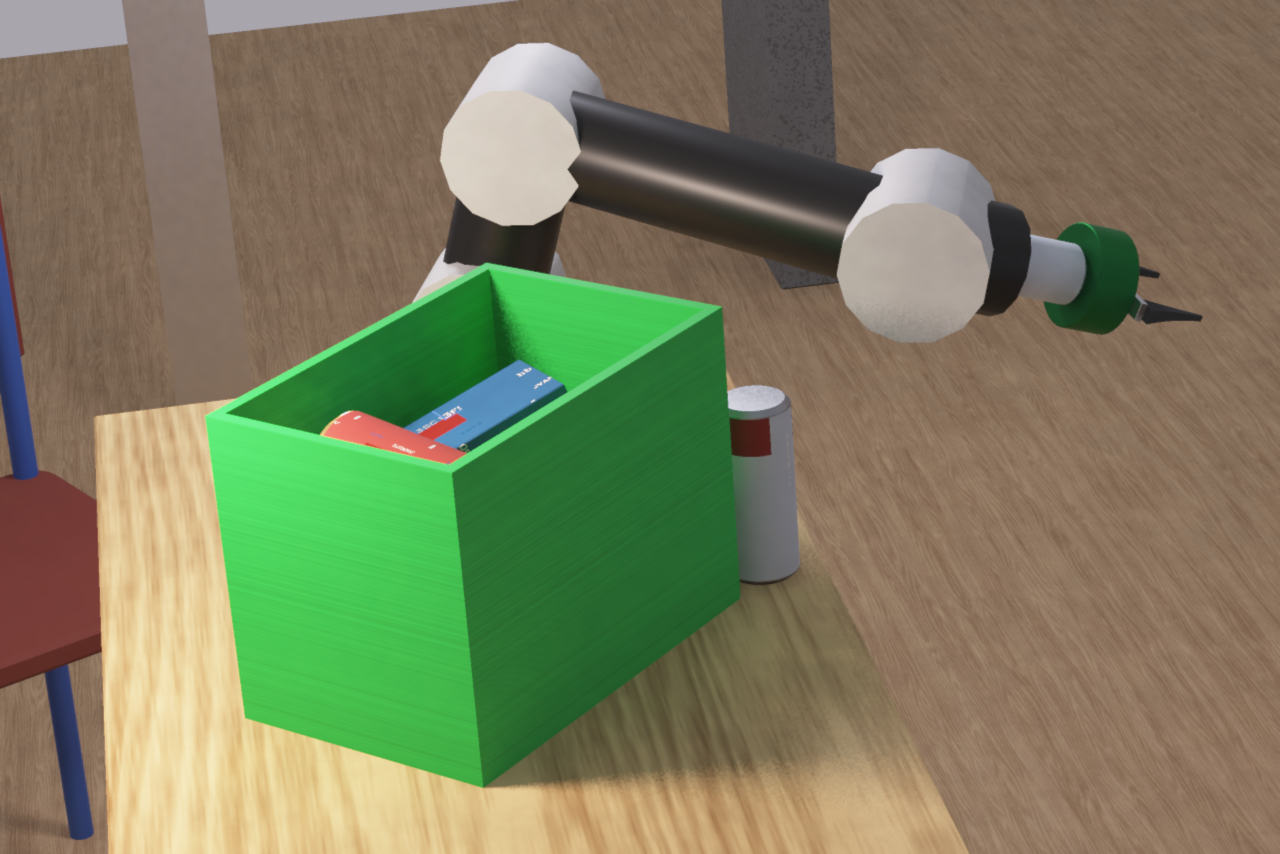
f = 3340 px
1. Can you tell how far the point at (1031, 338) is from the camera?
5.07 m
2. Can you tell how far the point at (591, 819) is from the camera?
2.07 m
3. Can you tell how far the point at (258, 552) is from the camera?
2.16 m
